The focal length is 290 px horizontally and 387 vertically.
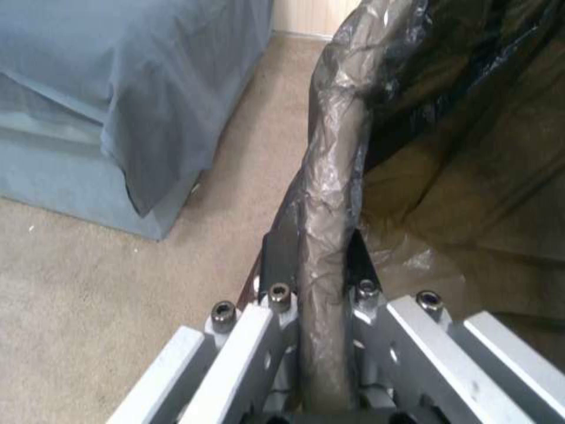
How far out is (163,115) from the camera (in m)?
0.387

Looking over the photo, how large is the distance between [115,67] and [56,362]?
13.92 inches

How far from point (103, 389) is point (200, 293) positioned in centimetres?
17.3

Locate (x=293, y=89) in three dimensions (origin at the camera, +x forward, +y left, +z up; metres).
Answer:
(0.880, -0.039, 0.291)

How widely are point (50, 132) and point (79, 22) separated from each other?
138 mm

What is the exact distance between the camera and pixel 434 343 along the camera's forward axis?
75 millimetres

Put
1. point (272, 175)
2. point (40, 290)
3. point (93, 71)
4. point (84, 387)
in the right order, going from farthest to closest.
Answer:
point (272, 175)
point (40, 290)
point (84, 387)
point (93, 71)

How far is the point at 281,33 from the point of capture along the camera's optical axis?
1.086m

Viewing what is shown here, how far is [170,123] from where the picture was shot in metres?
0.402

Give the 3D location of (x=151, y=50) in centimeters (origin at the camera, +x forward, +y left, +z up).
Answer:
(36.2, 16.5, 15.7)

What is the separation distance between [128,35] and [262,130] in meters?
0.443

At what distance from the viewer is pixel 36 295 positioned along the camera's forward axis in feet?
1.634

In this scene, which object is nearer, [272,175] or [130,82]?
[130,82]

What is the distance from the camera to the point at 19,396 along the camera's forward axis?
41.3 cm

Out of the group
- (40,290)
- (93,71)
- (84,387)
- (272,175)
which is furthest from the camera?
(272,175)

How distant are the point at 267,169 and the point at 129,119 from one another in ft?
1.218

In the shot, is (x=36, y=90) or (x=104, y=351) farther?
(x=104, y=351)

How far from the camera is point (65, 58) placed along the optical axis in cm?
33.0

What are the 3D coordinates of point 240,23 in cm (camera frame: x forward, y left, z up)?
(59.2, 8.5, 29.8)

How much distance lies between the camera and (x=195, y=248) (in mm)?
561

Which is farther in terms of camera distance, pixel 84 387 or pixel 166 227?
pixel 166 227

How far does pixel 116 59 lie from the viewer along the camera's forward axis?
0.330 m

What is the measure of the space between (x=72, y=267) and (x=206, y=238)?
0.248 meters
